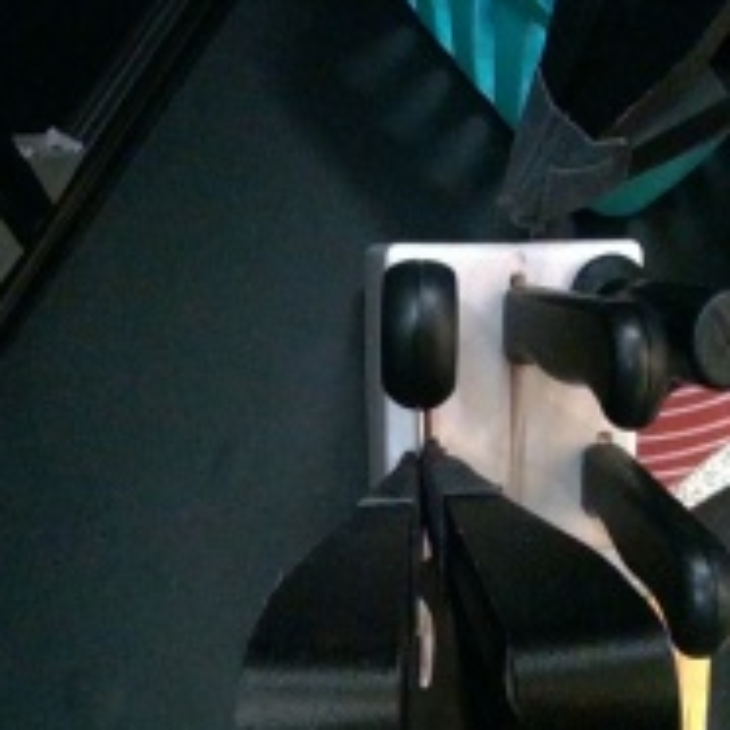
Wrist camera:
I want the one farther from the camera, point (300, 151) or the holder at (480, 398).
point (300, 151)
Give an estimate of the distance between the holder at (480, 398) and point (370, 80).
approximately 21.8 centimeters
Where along the depth axis is point (370, 80), counting from the camera?
approximately 33.6 centimeters
What is the direct line distance between point (182, 469) and point (206, 484)?
approximately 1.2 centimeters
What's the depth of point (107, 716) in this frame?
approximately 24.0 centimeters
What's the distance to point (508, 29) from the camera position?
approximately 27.1 centimeters
Give the depth of point (182, 469) relative to the camera.
approximately 27.0 centimeters
From the camera, how far is point (280, 88)?
approximately 33.3 centimeters
